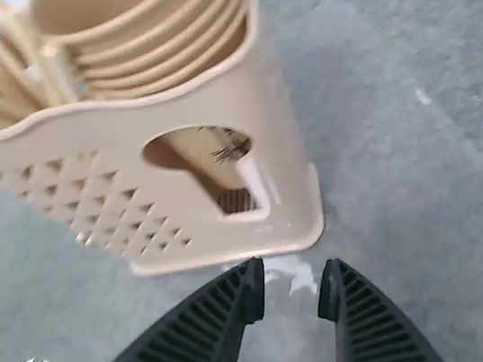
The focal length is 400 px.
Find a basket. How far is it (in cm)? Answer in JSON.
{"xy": [208, 216], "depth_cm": 22.4}
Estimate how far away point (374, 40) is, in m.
0.361
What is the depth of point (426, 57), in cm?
33.6
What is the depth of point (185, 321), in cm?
10.0
